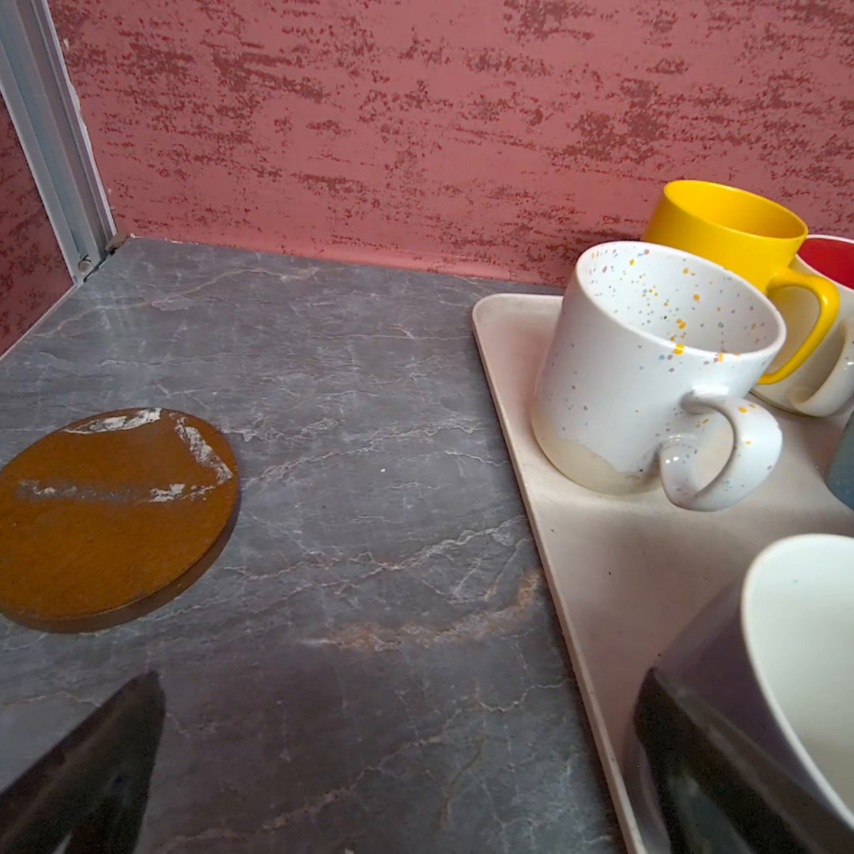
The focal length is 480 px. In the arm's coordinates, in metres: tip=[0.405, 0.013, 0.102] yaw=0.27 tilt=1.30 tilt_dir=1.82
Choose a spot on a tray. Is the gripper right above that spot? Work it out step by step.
Tray: at (639, 559)
Spot straight below the gripper: (371, 818)
Error right in the image ≈ 0.124 m
Error up in the image ≈ 0.092 m
Image right, in the arm's axes = (cos(yaw), sin(yaw)) = (cos(0.27), sin(0.27)) = (0.964, 0.267)
Image up, in the arm's axes = (-sin(yaw), cos(yaw)) = (-0.267, 0.964)
Move = error right · image right + error up · image up = 0.124 · (0.964, 0.267) + 0.092 · (-0.267, 0.964) = (0.095, 0.122) m
New position = tip + move = (0.405, 0.013) + (0.095, 0.122) = (0.500, 0.135) m
Distance to move = √(0.095² + 0.122²) = 0.155 m
Lined up (within 0.02 m)? 0.155 ≥ 0.02, so no
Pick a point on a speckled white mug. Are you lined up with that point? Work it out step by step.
Speckled white mug: at (620, 404)
Spot straight below the gripper: (371, 818)
Error right in the image ≈ 0.100 m
Error up in the image ≈ 0.122 m
Image right, in the arm's axes = (cos(yaw), sin(yaw)) = (cos(0.27), sin(0.27)) = (0.964, 0.267)
Image up, in the arm's axes = (-sin(yaw), cos(yaw)) = (-0.267, 0.964)
Move = error right · image right + error up · image up = 0.100 · (0.964, 0.267) + 0.122 · (-0.267, 0.964) = (0.064, 0.144) m
New position = tip + move = (0.405, 0.013) + (0.064, 0.144) = (0.469, 0.157) m
Distance to move = √(0.064² + 0.144²) = 0.158 m
Lined up (within 0.02 m)? 0.158 ≥ 0.02, so no
